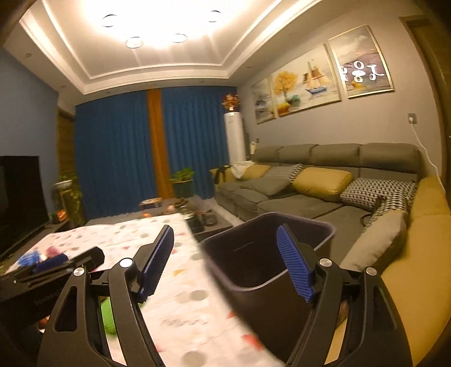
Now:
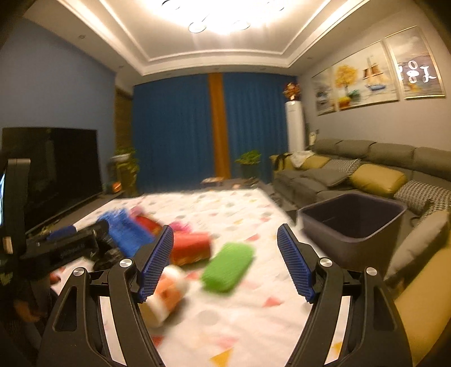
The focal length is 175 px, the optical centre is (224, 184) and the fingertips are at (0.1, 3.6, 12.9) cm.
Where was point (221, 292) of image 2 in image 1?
[112, 333]
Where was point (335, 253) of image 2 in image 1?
[236, 299]
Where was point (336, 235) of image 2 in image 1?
[227, 281]
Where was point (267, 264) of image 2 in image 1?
[158, 306]
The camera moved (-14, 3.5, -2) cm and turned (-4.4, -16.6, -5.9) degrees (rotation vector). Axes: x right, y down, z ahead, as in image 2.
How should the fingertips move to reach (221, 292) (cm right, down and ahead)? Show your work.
Match in image 1: (112, 333)
Lens distortion: too large to triangulate
Depth by eye ≈ 23.4 cm
Right of the camera ≈ -0.5 cm
Down from the camera ≈ 16.6 cm
From the fingertips = (right, down, depth) - fingertips = (-0.5, 16.6, 23.4) - (0.1, 3.6, 12.9) = (-0.6, 13.0, 10.5) cm
Is that point where the fingertips would close? no
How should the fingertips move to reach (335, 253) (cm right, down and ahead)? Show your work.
Match in image 1: (236, 299)
Lens distortion: too large to triangulate
Depth by eye ≈ 25.4 cm
Right of the camera ≈ 20.1 cm
Down from the camera ≈ 12.5 cm
From the fingertips = (right, down, depth) - fingertips = (20.1, 12.5, 25.4) - (0.1, 3.6, 12.9) = (20.0, 8.9, 12.5) cm
Is that point where the fingertips would close? no
